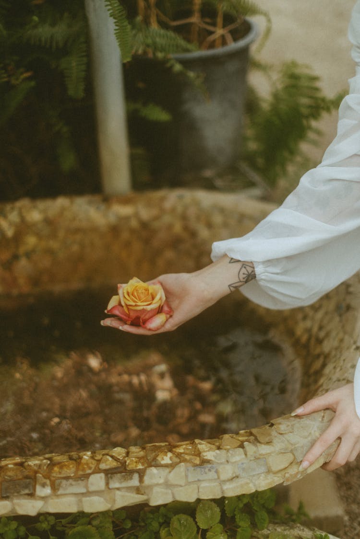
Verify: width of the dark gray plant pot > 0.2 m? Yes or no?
Yes.
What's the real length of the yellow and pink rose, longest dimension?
Approximately 0.09 m.
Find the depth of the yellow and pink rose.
Approximately 1.13 m.
